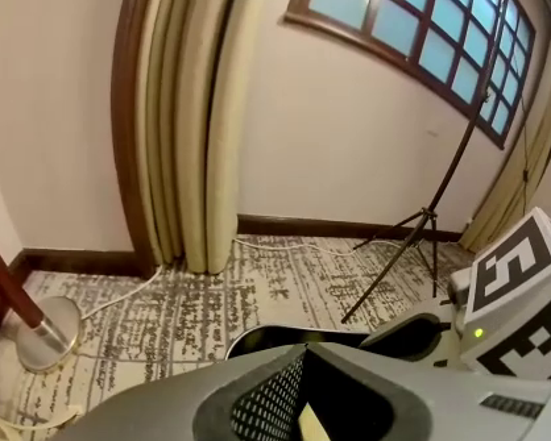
Looking at the point at 343,161 and the point at 168,262, what sits nearer the lens is the point at 168,262.
Looking at the point at 288,125 and the point at 367,262, what sits nearer the lens is the point at 288,125.
Looking at the point at 433,361 and the point at 444,94, what sits nearer the lens is the point at 433,361.
The point at 277,282 has a depth from the camera of 75.4 cm.
A straight line from the point at 288,125 to the point at 444,94 would be 86.4 cm long.
